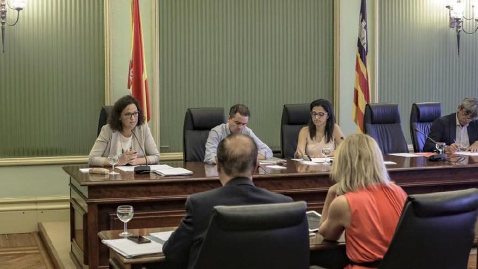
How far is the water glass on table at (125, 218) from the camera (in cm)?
300.0
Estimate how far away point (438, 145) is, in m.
5.406
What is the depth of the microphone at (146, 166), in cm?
462.5
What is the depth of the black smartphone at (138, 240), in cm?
283.0
